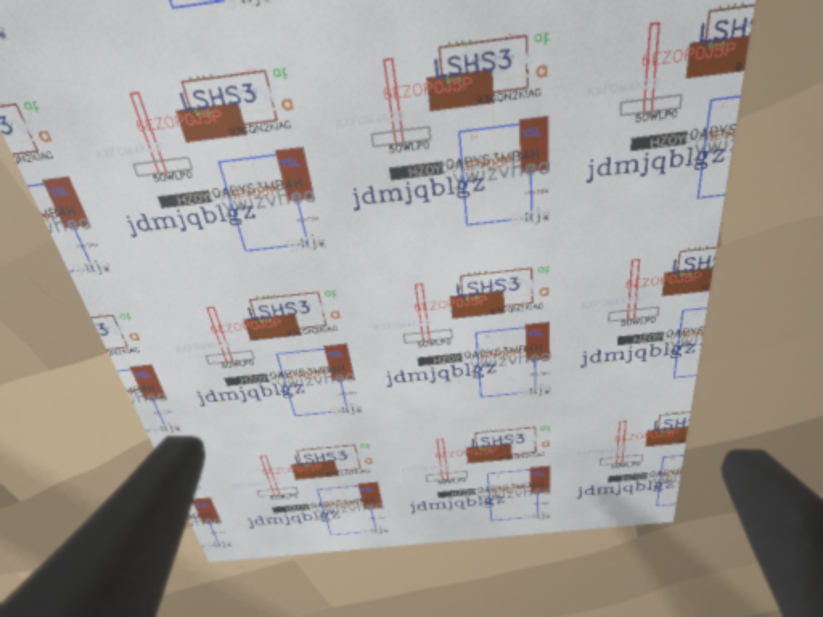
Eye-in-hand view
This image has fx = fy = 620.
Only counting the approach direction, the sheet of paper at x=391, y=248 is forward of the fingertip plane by 10.7 centimetres.
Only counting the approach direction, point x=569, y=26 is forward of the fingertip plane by 10.6 centimetres.
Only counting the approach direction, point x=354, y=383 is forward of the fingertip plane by 11.0 centimetres.
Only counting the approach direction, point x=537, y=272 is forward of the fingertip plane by 10.9 centimetres.
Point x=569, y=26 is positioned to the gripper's right.
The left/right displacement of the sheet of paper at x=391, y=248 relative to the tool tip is 1.6 centimetres to the left.
